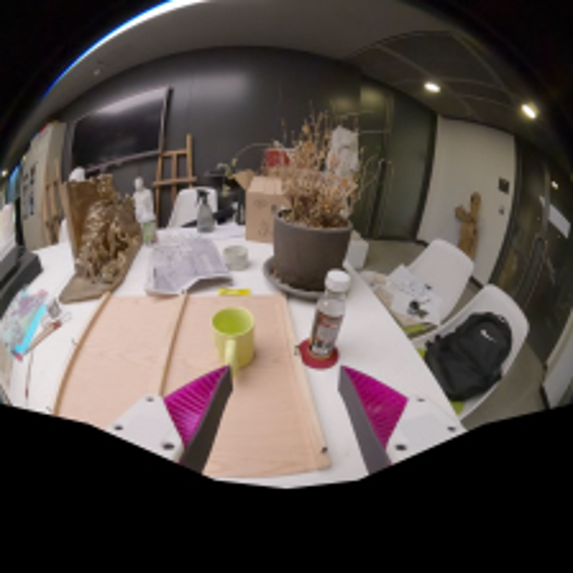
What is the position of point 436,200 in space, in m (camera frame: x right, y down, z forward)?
(2.648, -1.509, 3.120)

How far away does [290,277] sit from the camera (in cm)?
63.2

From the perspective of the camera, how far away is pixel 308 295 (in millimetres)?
586

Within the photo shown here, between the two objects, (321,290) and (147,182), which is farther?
(147,182)

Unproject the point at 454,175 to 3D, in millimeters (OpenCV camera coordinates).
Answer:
(2789, -1847, 2573)

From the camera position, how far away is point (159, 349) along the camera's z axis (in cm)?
41.6

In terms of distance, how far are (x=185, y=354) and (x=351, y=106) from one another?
3144 millimetres

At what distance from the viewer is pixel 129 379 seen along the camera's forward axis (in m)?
0.330

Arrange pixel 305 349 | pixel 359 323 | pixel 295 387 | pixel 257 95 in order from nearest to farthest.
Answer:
pixel 295 387 < pixel 305 349 < pixel 359 323 < pixel 257 95

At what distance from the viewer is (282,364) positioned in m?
0.432

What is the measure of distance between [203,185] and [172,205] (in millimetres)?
448

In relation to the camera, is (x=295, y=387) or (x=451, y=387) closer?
(x=295, y=387)

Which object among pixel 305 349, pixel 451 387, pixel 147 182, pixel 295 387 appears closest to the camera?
pixel 295 387

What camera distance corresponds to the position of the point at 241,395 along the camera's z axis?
0.361 metres

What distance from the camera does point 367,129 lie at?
236.8 centimetres

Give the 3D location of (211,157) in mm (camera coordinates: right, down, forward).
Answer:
(-859, -1430, 2094)

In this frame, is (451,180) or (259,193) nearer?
(259,193)

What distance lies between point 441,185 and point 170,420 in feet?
14.241

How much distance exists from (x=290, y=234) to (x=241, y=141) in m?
2.187

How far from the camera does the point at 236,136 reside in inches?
80.46

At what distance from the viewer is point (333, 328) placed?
402 mm

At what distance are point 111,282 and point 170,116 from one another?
2.327 meters

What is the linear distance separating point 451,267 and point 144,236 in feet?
5.322
